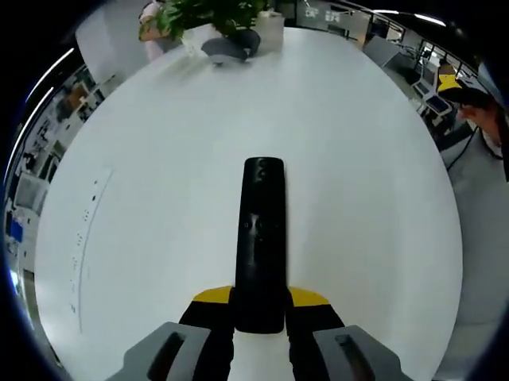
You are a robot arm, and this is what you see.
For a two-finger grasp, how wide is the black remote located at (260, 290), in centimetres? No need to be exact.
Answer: 4 cm, roughly.
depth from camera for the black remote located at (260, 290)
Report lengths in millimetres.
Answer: Around 105 mm.
